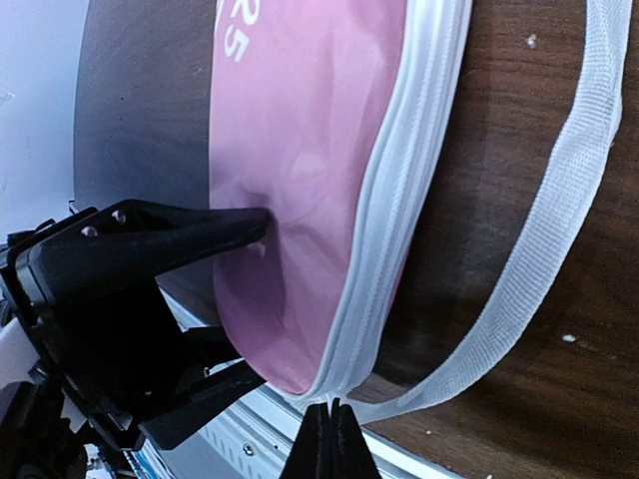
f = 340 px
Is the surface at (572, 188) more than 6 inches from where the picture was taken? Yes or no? no
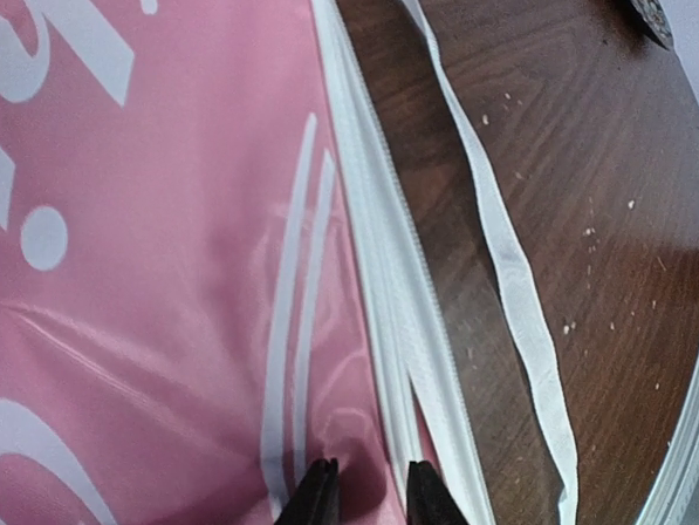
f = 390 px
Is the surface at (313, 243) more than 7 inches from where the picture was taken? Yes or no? no
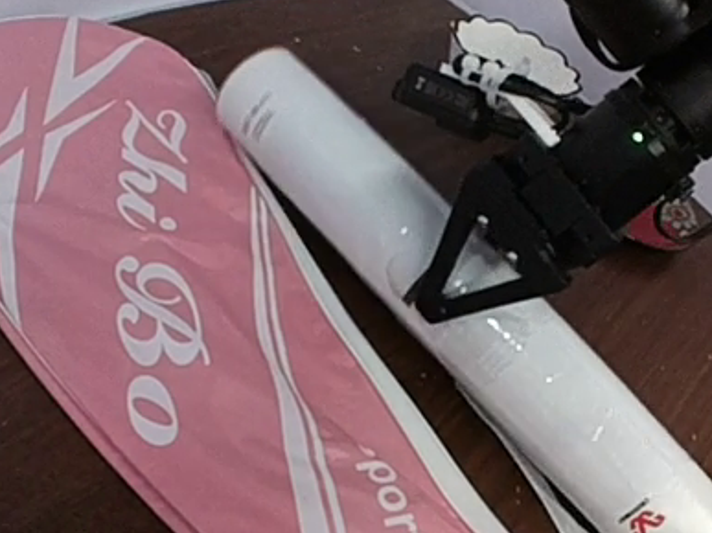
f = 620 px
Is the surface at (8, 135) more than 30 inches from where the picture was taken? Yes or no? no
